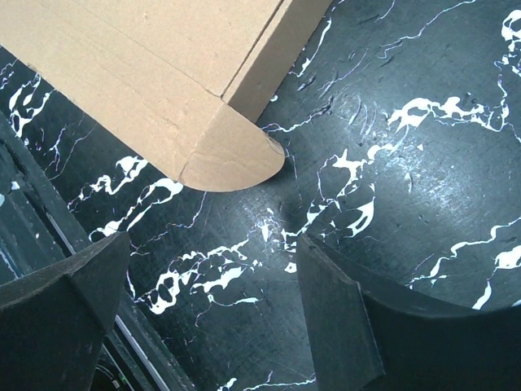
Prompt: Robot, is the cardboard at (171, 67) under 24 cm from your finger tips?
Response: yes

